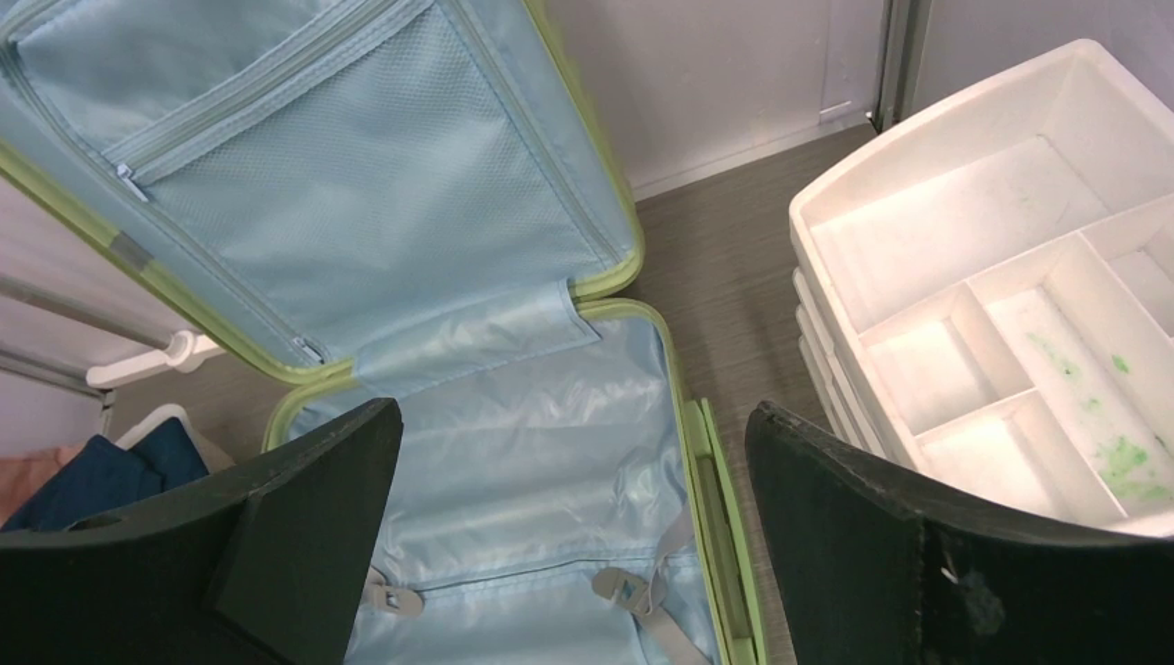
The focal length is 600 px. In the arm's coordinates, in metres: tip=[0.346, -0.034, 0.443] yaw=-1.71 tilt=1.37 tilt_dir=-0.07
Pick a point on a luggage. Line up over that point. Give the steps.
Luggage: pixel (331, 162)
Spot straight below the gripper: (727, 565)
Error right in the image ≈ -0.253 m
Error up in the image ≈ 0.292 m
Image right, in the arm's axes = (cos(yaw), sin(yaw)) = (cos(-1.71), sin(-1.71)) = (-0.139, -0.990)
Image up, in the arm's axes = (-sin(yaw), cos(yaw)) = (0.990, -0.139)
Move = error right × image right + error up × image up = -0.253 × (-0.139, -0.990) + 0.292 × (0.990, -0.139) = (0.324, 0.210) m
New position = tip + move = (0.346, -0.034) + (0.324, 0.210) = (0.670, 0.176) m
Distance to move = √(0.324² + 0.210²) = 0.386 m
Already lined up (within 0.02 m)? 0.386 ≥ 0.02, so no
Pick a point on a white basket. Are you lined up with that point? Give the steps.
White basket: pixel (985, 232)
Spot straight below the gripper: (727, 565)
Error right in the image ≈ 0.180 m
Error up in the image ≈ 0.162 m
Image right, in the arm's axes = (cos(yaw), sin(yaw)) = (cos(-1.71), sin(-1.71)) = (-0.139, -0.990)
Image up, in the arm's axes = (-sin(yaw), cos(yaw)) = (0.990, -0.139)
Move = error right × image right + error up × image up = 0.180 × (-0.139, -0.990) + 0.162 × (0.990, -0.139) = (0.135, -0.201) m
New position = tip + move = (0.346, -0.034) + (0.135, -0.201) = (0.481, -0.235) m
Distance to move = √(0.135² + (-0.201)²) = 0.242 m
Lined up (within 0.02 m)? 0.242 ≥ 0.02, so no
